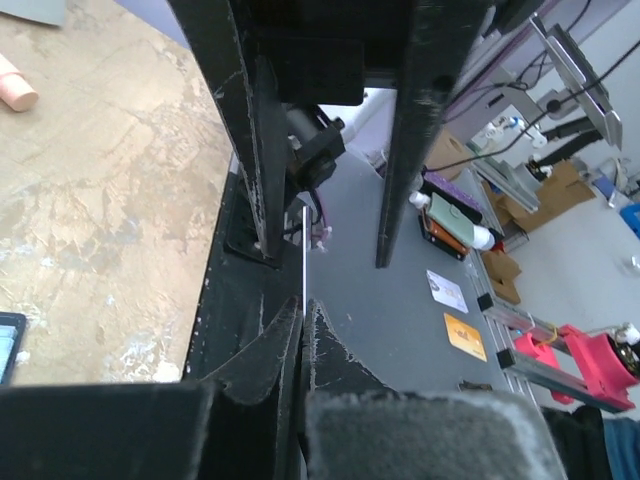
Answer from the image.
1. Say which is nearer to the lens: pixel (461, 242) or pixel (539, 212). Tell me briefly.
From the camera's viewpoint, the closer of pixel (461, 242) and pixel (539, 212) is pixel (461, 242).
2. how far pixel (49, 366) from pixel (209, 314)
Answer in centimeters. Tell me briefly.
Measured point to point, pixel (49, 366) and pixel (209, 314) are 12.9 centimetres apart.
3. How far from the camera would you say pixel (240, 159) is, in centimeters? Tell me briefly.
Looking through the camera, pixel (240, 159) is about 15.1 centimetres away.
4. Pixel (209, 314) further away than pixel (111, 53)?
no
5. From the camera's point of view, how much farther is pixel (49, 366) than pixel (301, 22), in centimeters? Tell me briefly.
The range offset of pixel (49, 366) beyond pixel (301, 22) is 12.2 centimetres.
